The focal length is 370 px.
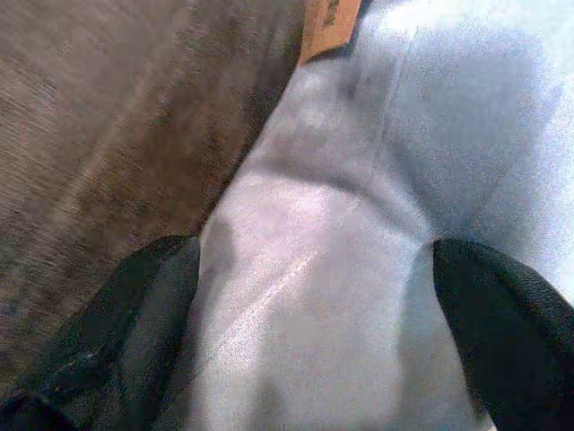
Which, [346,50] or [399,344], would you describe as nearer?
[399,344]

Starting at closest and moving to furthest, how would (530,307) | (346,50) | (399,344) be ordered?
(530,307) → (399,344) → (346,50)

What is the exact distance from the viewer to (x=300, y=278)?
4.00 inches

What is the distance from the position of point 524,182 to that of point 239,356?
8.6 centimetres

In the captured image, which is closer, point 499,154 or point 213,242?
point 499,154

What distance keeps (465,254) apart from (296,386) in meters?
0.054

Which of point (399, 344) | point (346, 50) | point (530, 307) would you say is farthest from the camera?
point (346, 50)

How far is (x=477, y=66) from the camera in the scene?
9.3 centimetres

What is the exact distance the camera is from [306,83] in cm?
12.4

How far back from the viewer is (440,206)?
10.1cm

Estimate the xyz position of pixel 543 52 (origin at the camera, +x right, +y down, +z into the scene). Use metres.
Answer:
(0.065, -0.042, 0.092)

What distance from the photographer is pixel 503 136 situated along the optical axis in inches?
3.70

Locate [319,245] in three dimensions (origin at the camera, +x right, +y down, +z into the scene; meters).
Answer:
(0.009, 0.008, 0.105)

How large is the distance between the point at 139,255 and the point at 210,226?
4.0 cm

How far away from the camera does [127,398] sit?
64 millimetres

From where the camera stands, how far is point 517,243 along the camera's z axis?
9.4cm

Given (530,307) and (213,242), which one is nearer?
(530,307)

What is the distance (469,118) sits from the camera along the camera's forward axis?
94 millimetres

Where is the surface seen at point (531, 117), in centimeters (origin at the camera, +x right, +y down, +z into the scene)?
(6.3, -2.6, 9.5)

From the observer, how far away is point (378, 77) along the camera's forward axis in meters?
0.105

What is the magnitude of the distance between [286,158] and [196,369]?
0.070m

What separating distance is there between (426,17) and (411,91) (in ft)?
0.069
